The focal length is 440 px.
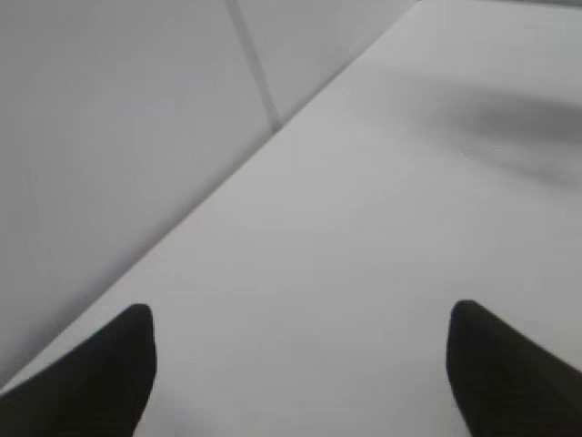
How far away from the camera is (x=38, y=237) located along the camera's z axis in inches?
14.41

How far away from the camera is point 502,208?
1.245 ft

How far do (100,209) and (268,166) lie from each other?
16.9cm

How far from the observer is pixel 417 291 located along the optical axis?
0.347 metres

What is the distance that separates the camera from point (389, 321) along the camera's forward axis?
33.6 centimetres

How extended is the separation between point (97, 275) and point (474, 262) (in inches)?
13.08

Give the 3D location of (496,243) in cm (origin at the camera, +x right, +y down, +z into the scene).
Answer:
(16.2, 3.0, 36.0)

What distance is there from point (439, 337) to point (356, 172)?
18.0 cm

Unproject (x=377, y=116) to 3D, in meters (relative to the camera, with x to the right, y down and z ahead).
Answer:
(0.092, -0.099, 0.492)

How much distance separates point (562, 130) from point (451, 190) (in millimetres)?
124

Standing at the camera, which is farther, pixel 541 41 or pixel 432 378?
pixel 541 41

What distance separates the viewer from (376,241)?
383mm

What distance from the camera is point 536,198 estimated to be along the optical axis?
378 millimetres

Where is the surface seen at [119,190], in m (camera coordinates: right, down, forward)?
(-0.159, -0.014, 0.409)

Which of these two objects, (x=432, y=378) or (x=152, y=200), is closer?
(x=432, y=378)

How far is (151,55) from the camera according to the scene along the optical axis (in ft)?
1.297

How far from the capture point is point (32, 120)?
337 mm

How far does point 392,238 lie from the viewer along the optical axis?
0.383m

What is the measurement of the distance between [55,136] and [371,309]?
0.281m

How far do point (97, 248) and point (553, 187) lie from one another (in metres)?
0.404
